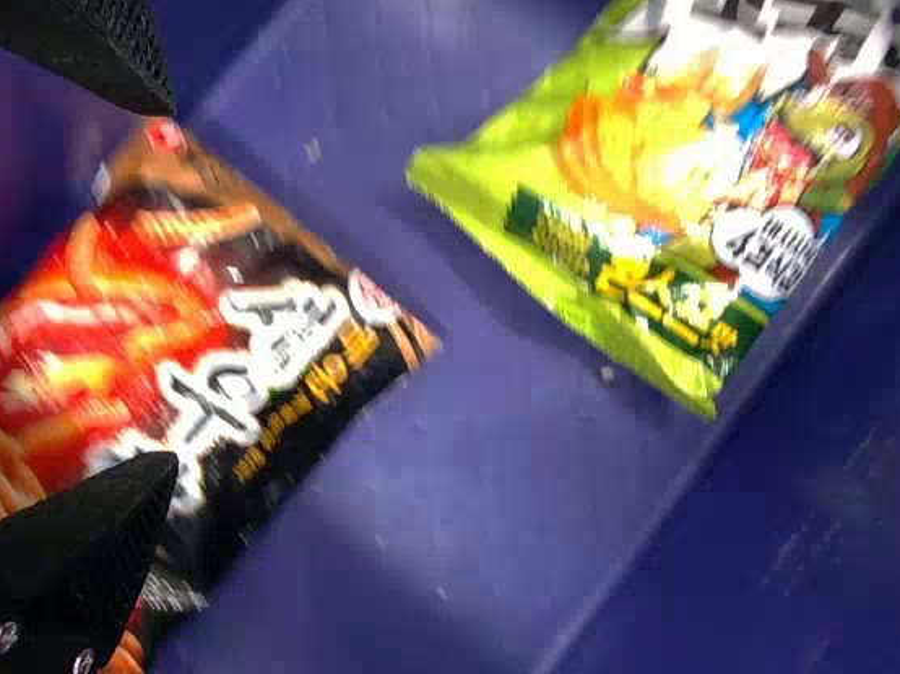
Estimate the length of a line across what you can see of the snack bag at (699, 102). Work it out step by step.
Actual span ≈ 15.0 cm
Opposite edges: (601, 16), (839, 225)
Span in the image = √((839 - 601)² + (225 - 16)²) = 317 px
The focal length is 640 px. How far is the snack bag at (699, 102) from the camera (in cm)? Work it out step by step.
Distance = focal length × actual span / span in the image = 640 × 15.0 / 317 = 30.3 cm
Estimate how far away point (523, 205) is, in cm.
29.1
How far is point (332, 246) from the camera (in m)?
0.33
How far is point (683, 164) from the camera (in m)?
0.28
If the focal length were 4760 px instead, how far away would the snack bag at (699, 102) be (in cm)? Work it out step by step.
Distance = focal length × actual span / span in the image = 4760 × 15.0 / 317 = 225.2 cm
